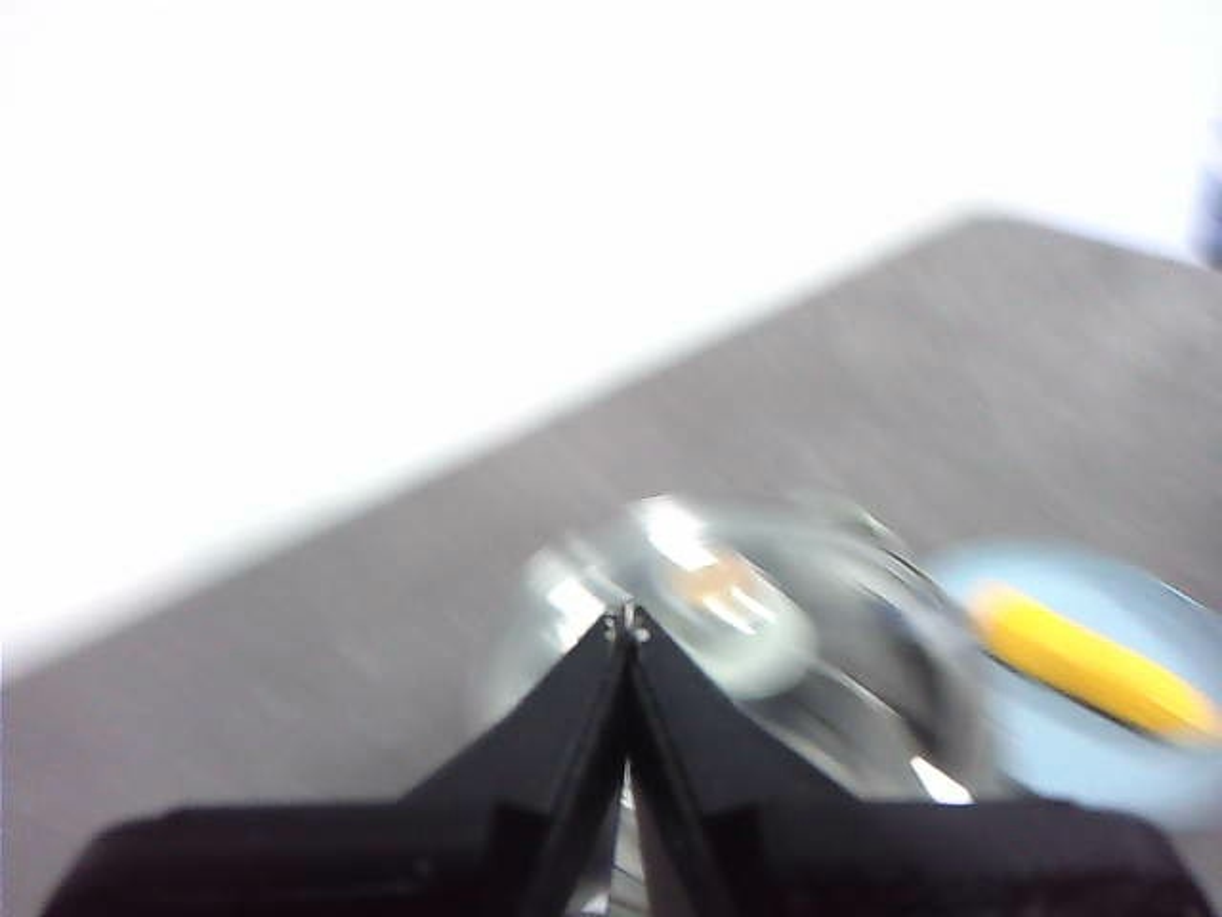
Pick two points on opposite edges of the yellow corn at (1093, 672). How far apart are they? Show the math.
Physical size: about 4.0 cm
Opposite edges: (1079, 700), (1110, 640)
Apparent size = sqrt((1110 - 1079)^2 + (700 - 640)^2) = 68 px
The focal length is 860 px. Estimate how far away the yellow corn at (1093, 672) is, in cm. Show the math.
Depth = focal length * physical size / apparent size = 860 * 4.0 / 68 = 50.6 cm
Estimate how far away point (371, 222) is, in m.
0.749
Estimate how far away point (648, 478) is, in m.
0.783
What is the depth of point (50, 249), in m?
0.629
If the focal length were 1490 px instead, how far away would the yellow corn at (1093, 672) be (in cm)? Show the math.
Depth = focal length * physical size / apparent size = 1490 * 4.0 / 68 = 87.6 cm
